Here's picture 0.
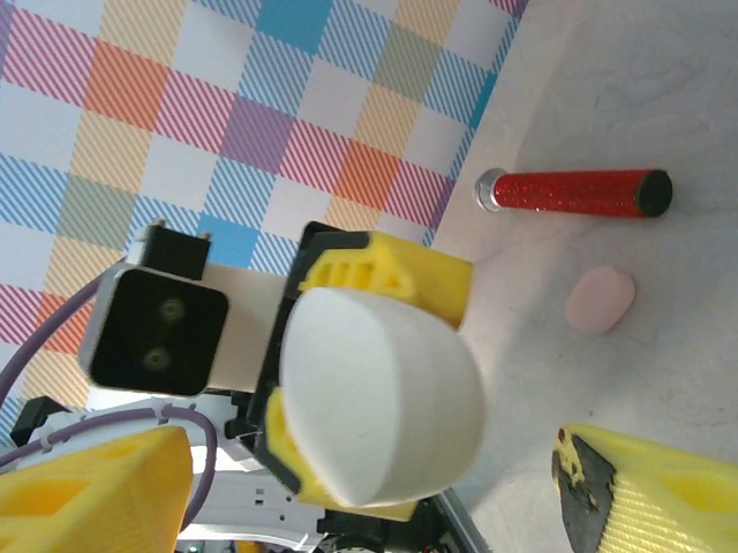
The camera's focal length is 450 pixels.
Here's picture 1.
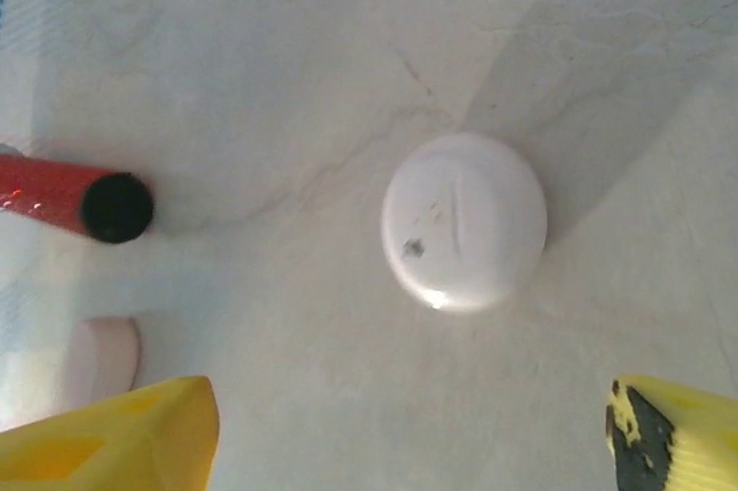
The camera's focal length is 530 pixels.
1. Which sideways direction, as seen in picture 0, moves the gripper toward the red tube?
right
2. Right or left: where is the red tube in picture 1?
left
